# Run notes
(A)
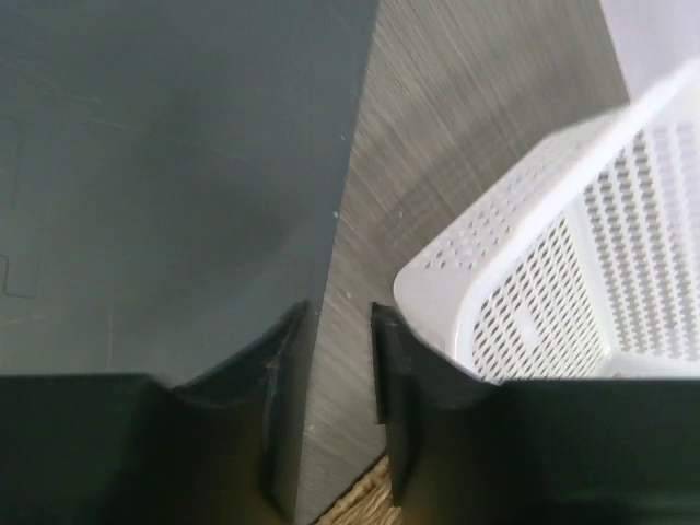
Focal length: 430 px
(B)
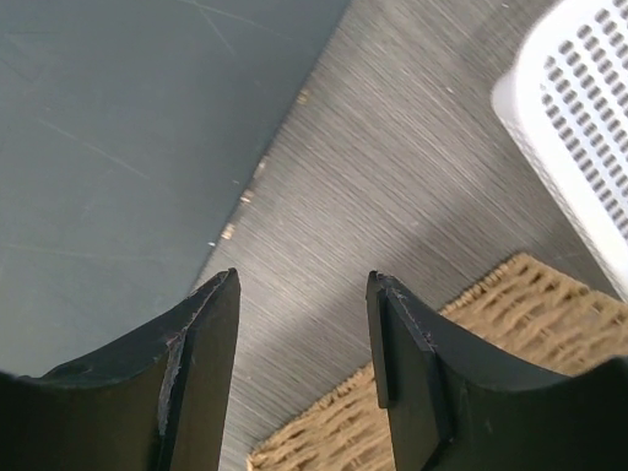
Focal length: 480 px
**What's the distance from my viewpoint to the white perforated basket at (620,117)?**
About 331 millimeters.

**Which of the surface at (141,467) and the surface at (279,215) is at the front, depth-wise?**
That would be the surface at (141,467).

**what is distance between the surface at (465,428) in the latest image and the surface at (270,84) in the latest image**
Approximately 219 millimeters.

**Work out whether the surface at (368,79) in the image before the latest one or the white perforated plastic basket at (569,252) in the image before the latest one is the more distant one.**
The white perforated plastic basket at (569,252) in the image before the latest one is the farther one.

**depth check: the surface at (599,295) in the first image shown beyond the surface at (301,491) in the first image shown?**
Yes

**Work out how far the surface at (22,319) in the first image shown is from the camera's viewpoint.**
The surface at (22,319) in the first image shown sits about 158 millimeters away.

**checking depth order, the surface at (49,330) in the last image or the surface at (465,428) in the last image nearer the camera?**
The surface at (465,428) in the last image sits closer.

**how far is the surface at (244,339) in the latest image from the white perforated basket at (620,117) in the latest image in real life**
The distance is about 303 millimeters.

